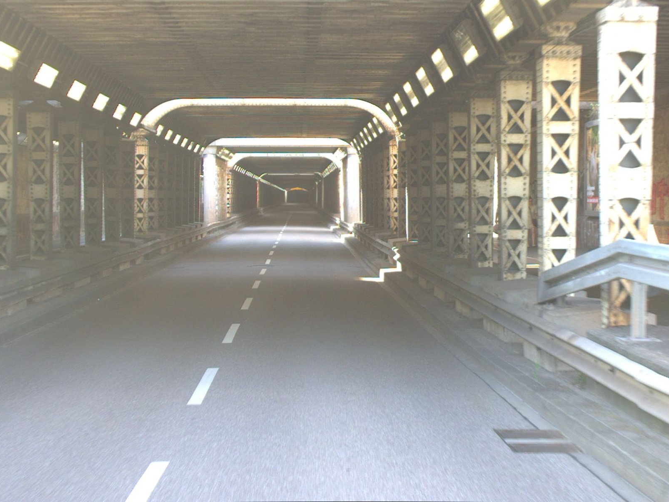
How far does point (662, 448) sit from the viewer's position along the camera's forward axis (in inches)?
371

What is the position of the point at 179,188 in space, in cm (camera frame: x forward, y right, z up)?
(5021, -542, 218)

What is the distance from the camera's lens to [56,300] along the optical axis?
79.8 feet

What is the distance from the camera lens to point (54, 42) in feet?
79.7

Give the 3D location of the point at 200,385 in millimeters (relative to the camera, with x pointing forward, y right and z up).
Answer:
(13949, -1306, -1302)

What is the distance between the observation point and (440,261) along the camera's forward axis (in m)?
27.8

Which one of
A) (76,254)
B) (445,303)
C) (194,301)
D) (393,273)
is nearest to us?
(445,303)

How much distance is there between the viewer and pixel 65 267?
25137mm

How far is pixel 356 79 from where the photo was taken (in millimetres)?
33945

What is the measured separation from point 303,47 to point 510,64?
6.45 metres

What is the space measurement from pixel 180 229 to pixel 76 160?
736 inches

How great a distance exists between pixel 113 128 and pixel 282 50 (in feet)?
24.4

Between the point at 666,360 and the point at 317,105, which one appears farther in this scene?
the point at 317,105

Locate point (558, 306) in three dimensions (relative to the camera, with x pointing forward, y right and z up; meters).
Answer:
(15.15, 2.37, -0.58)

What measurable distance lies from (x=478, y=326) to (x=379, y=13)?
198 inches

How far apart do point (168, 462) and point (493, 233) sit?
14.3 meters

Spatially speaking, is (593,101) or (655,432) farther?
(593,101)

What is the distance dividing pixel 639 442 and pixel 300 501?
263 cm

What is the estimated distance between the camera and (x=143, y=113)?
37837 mm

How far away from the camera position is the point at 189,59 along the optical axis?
2883 cm

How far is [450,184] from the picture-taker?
30.2 m

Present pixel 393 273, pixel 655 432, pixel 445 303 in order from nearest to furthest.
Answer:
pixel 655 432 → pixel 445 303 → pixel 393 273

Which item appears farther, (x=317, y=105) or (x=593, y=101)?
(x=317, y=105)
